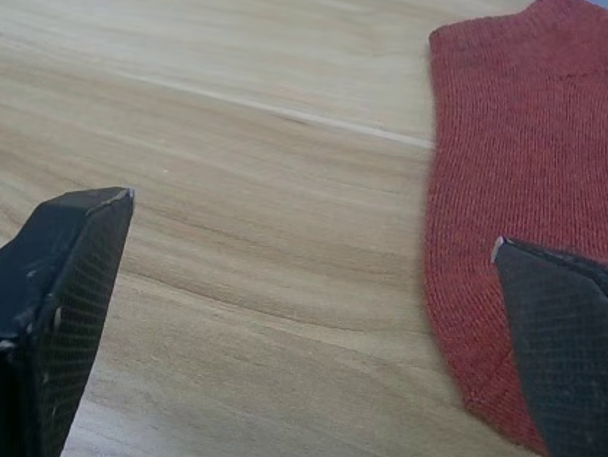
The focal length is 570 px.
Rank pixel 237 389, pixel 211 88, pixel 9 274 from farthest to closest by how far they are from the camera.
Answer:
pixel 211 88 > pixel 237 389 > pixel 9 274

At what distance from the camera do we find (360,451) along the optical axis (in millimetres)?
159

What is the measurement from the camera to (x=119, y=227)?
91mm

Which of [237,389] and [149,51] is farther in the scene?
[149,51]

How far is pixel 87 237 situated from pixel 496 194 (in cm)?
15.9

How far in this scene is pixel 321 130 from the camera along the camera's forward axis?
0.737 feet

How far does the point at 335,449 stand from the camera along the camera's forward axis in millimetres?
159

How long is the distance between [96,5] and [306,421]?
0.686 ft

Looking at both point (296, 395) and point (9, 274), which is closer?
point (9, 274)

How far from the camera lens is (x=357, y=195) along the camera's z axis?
208 mm

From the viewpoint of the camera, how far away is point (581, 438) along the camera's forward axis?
78 mm

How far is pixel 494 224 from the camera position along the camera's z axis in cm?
19.3

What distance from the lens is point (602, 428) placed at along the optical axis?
2.91 inches

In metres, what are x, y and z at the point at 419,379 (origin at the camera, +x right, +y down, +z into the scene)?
(0.034, 0.044, 0.170)

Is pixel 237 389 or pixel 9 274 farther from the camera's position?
pixel 237 389

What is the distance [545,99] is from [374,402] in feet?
0.455

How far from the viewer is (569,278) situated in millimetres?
83

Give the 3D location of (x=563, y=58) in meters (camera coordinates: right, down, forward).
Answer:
(0.109, -0.071, 0.236)

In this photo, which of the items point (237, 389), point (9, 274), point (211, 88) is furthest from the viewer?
point (211, 88)

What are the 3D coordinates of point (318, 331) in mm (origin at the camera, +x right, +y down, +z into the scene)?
(4, 32, 178)

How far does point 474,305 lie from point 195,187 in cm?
10.5

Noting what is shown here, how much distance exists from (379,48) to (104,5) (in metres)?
0.130

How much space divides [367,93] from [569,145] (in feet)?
0.264
